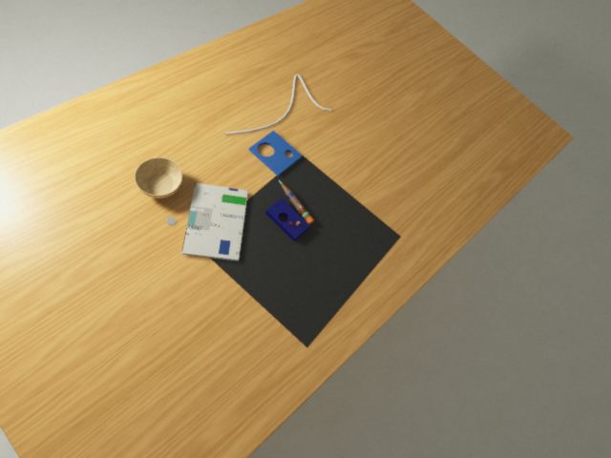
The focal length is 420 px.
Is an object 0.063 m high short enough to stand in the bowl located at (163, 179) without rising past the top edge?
No.
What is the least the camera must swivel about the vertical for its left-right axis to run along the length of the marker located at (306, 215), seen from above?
53 deg.
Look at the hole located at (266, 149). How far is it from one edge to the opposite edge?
0.048 m.
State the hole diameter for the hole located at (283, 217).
0.027 m.
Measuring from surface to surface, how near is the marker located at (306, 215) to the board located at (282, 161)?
0.018 m.
